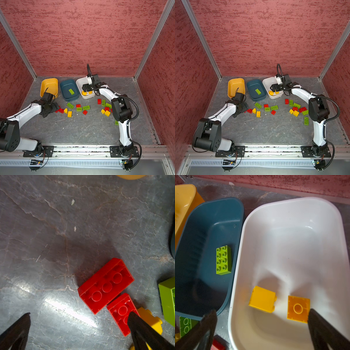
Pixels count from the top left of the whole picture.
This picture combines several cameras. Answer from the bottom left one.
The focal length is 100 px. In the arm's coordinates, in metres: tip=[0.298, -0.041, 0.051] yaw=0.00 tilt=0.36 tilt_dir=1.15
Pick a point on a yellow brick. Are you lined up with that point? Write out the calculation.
Yellow brick: pixel (150, 319)
Spot straight below the gripper: (73, 295)
Offset right in the picture: about 0.103 m
Offset up in the picture: about -0.028 m
Picture right, in the arm's axes = (cos(yaw), sin(yaw)) = (cos(0.00), sin(0.00)) = (1.000, 0.000)
Picture up, in the arm's axes = (-sin(yaw), cos(yaw)) = (0.000, 1.000)
Move = offset right * picture right + offset up * picture up = 0.103 * (1.000, 0.000) + (-0.028) * (0.000, 1.000) = (0.103, -0.028) m
Target = tip + move = (0.298, -0.041) + (0.103, -0.028) = (0.401, -0.069) m
Length of the move = sqrt(0.103^2 + (-0.028)^2) = 0.107 m
Lined up (within 0.02 m)? 0.107 >= 0.02, so no
